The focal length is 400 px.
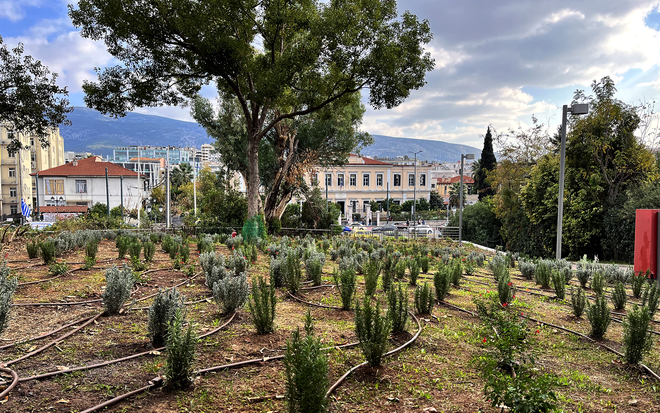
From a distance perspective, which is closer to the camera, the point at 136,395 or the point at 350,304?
the point at 136,395

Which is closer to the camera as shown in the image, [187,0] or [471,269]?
[471,269]

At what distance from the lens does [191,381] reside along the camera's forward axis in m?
3.12

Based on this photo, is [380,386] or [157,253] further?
[157,253]

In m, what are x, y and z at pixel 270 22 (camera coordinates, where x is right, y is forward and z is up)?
(-1.99, 13.45, 6.17)

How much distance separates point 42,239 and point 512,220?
960 inches

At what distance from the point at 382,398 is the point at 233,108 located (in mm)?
22864

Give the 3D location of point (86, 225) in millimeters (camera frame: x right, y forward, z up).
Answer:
(-9769, 16078, -780)

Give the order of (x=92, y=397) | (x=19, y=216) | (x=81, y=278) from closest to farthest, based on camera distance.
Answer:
1. (x=92, y=397)
2. (x=81, y=278)
3. (x=19, y=216)

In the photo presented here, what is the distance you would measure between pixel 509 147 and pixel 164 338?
98.3ft

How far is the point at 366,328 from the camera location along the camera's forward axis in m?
3.61

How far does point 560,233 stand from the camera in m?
12.8

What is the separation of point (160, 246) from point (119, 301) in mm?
7254

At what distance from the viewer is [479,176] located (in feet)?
182

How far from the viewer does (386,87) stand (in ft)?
45.5

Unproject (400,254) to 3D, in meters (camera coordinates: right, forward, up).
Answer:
(1.86, 10.62, -1.28)

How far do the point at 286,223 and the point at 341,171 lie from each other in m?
32.6

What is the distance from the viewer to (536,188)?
2164 cm

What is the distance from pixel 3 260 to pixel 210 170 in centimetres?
6037

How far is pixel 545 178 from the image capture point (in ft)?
69.4

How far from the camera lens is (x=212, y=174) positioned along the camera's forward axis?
51.1 m

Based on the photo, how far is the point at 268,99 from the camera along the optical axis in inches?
539

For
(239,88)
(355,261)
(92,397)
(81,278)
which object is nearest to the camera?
(92,397)
